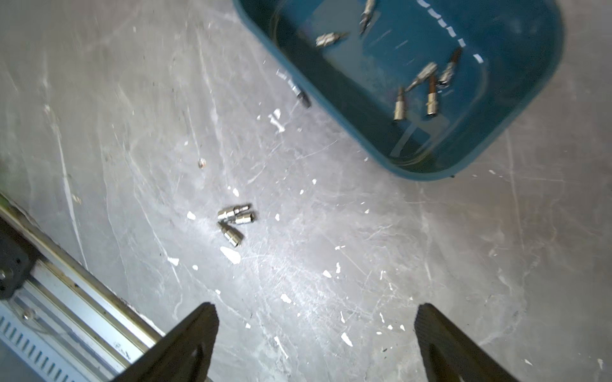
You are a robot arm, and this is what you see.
The dark teal storage box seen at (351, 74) sits 23.3 cm from the camera.
The left/right gap between the gripper fingers and the dark teal storage box measures 4.0 cm right.
In the wrist camera frame, the gripper points at the dark teal storage box by going up.
